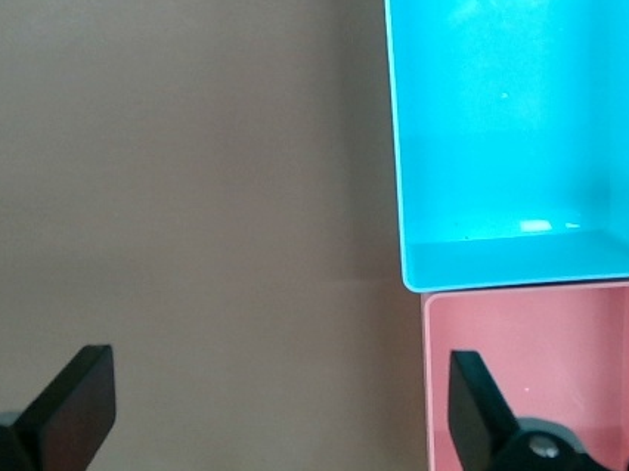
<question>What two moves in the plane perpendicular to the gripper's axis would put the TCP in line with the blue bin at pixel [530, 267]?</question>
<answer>Go 207 millimetres right and 88 millimetres down.</answer>
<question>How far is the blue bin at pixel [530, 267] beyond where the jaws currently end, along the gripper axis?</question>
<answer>About 358 millimetres, forward only.</answer>
